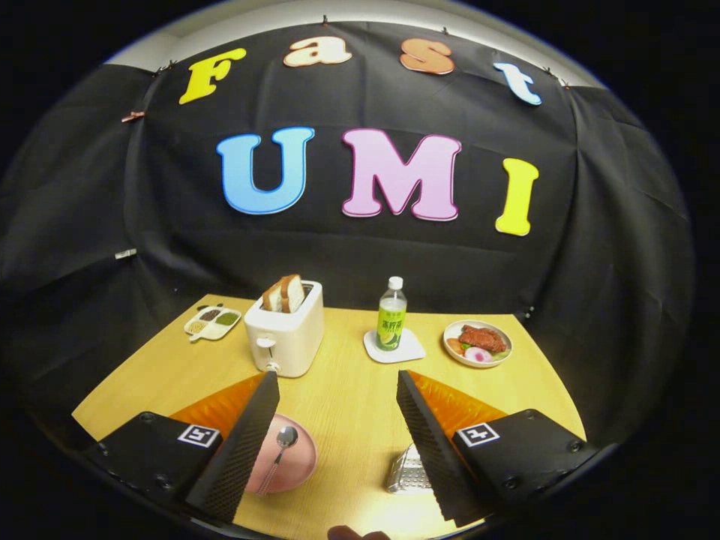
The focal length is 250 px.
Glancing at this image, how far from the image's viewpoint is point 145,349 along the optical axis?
459mm

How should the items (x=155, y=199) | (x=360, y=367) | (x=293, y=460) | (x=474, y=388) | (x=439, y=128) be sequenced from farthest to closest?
(x=155, y=199) > (x=439, y=128) > (x=360, y=367) > (x=474, y=388) > (x=293, y=460)

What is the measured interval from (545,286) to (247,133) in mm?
1271

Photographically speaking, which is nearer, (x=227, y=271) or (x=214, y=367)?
(x=214, y=367)

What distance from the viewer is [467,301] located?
32.85 inches

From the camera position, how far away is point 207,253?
2.519 feet

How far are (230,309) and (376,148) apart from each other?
0.74 meters

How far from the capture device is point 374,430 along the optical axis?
13.39 inches

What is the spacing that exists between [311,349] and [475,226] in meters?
0.64

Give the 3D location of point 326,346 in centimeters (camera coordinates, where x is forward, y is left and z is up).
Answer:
(59.7, 8.4, -22.3)

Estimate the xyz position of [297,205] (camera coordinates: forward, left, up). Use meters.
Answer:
(0.710, 0.188, 0.226)

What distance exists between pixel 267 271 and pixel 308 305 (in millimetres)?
370

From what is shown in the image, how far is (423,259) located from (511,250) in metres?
0.34

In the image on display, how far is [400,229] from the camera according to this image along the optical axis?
0.74m

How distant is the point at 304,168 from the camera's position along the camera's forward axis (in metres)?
0.66

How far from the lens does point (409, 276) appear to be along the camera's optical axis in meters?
0.80

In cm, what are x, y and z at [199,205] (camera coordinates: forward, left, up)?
(69.9, 55.4, 26.6)

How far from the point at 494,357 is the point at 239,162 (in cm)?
97.0

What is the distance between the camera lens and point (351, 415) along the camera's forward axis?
0.38 meters

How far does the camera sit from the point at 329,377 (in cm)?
47.9

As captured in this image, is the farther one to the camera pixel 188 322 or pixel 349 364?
pixel 188 322

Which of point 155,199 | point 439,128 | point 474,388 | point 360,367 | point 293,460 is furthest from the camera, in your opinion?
point 155,199

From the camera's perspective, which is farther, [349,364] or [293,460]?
[349,364]
